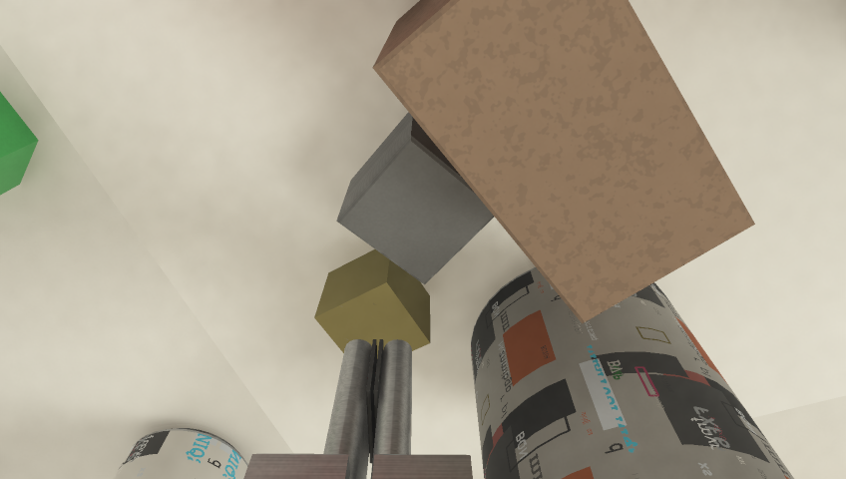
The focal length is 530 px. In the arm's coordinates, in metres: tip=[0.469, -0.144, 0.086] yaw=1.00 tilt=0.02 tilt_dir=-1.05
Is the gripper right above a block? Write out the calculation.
Block: pixel (374, 303)
Spot straight below the gripper: (387, 308)
Offset right in the picture ≈ -0.003 m
Offset up in the picture ≈ 0.001 m
Picture right, in the arm's axes = (cos(yaw), sin(yaw)) = (cos(1.00), sin(1.00)) = (0.540, 0.841)
Picture up, in the arm's axes = (-sin(yaw), cos(yaw)) = (-0.841, 0.540)
Move = offset right × picture right + offset up × picture up = -0.003 × (0.540, 0.841) + 0.001 × (-0.841, 0.540) = (-0.002, -0.002) m
New position = tip + move = (0.469, -0.144) + (-0.002, -0.002) = (0.467, -0.146) m
Distance to move = √((-0.002)² + (-0.002)²) = 0.003 m
Lined up (within 0.02 m)? 0.003 < 0.02, so yes
